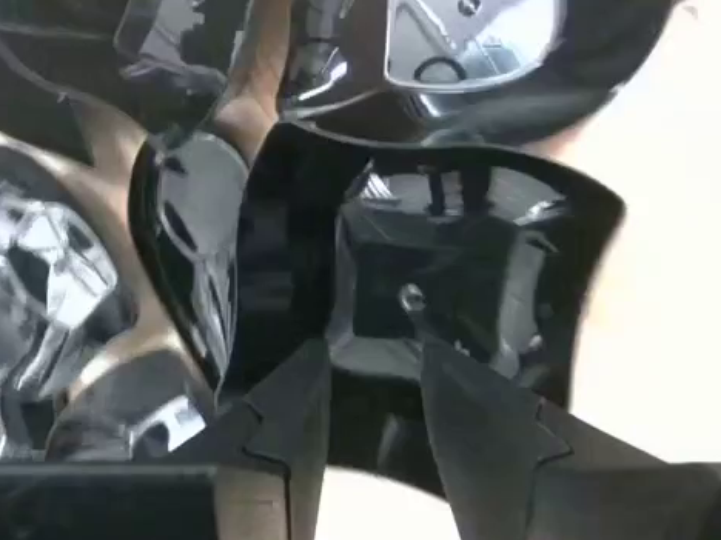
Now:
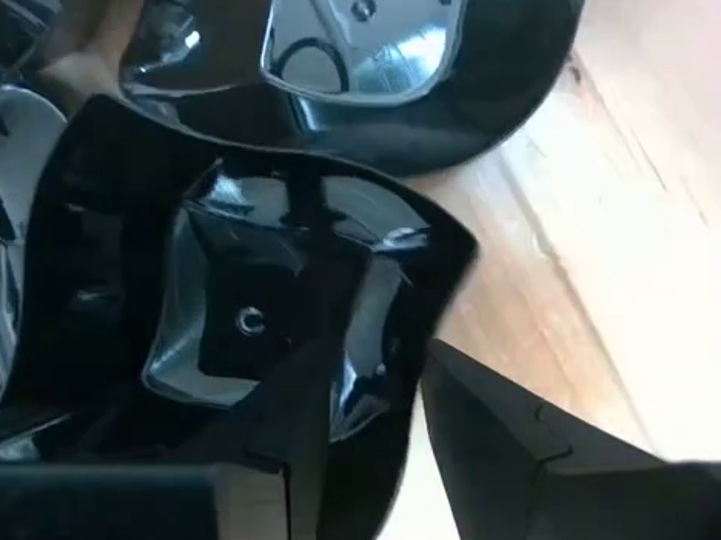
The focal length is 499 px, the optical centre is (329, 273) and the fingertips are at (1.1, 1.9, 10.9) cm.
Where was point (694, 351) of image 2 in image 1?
out of view
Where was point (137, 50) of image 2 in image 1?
[291, 85]
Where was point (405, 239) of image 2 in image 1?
[546, 211]
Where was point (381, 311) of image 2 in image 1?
[530, 280]
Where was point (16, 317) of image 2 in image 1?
[222, 320]
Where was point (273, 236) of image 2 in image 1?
[421, 222]
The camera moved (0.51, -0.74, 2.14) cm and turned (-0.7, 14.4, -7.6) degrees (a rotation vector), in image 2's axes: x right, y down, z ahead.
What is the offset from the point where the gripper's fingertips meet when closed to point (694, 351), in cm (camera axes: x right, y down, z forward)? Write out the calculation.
Match in image 1: out of view, so can't triangulate
Depth ≈ 12.3 cm
Right of the camera = (x − centre x) × depth ÷ focal length = (694 − 329) × 12.3 ÷ 499 = 9.0 cm
Down from the camera = (y − centre y) × depth ÷ focal length = (351 − 273) × 12.3 ÷ 499 = 1.9 cm
Offset = (right, down, depth) − fingertips = (9.0, 1.9, 12.3) − (1.1, 1.9, 10.9) = (7.9, 0.0, 1.4) cm
Between the fingers? no
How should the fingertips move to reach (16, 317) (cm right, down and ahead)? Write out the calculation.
Match in image 1: (222, 320)
Lens distortion: small
Without the rotation = (222, 320) rotated by (0.7, -14.4, 7.6) degrees = (75, 293)
Shift in x = 75 − 16 = 59 px
Pixels from centre = 75 − 329 = -254 px
Depth = (focal length × move right − pixels from centre × move ahead) ÷ shift = (499 × 0.51 − (-254) × 2.14) ÷ 59 = (254.49 − (-543.56)) ÷ 59 = 798.05 ÷ 59 = 13.5 cm
Right of the camera = (x − centre x) × depth ÷ focal length = (16 − 329) × 13.5 ÷ 499 = -8.5 cm
Down from the camera = (y − centre y) × depth ÷ focal length = (317 − 273) × 13.5 ÷ 499 = 1.2 cm
Offset = (right, down, depth) − fingertips = (-8.5, 1.2, 13.5) − (1.1, 1.9, 10.9) = (-9.6, -0.7, 2.6) cm
Between the fingers? no
